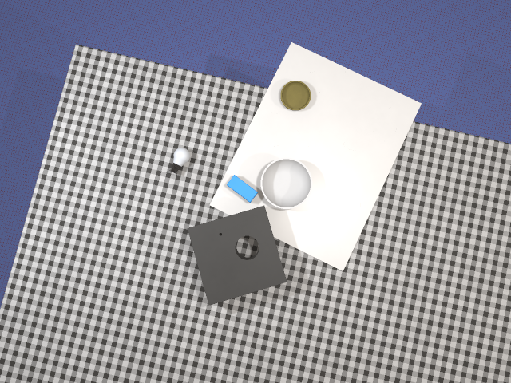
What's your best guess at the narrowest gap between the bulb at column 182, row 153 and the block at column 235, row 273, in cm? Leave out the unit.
10.4
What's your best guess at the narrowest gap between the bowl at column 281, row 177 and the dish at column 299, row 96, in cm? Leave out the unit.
9.6
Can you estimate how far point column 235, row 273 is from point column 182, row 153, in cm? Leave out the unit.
23.8
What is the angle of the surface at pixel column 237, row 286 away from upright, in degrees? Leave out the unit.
90
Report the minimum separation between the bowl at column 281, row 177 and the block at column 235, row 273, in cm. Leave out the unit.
1.1
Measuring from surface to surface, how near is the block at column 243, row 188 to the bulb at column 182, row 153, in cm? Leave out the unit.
8.7
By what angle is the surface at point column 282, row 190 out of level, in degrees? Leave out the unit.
0
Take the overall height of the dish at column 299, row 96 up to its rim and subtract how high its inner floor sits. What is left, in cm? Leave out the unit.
0.9
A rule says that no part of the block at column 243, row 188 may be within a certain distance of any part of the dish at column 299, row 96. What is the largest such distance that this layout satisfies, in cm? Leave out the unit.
16.4
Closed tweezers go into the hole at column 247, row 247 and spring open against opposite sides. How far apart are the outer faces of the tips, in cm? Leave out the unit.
4.3
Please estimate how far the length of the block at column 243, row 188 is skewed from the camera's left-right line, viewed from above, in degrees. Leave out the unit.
37
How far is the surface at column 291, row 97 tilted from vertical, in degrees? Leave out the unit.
90
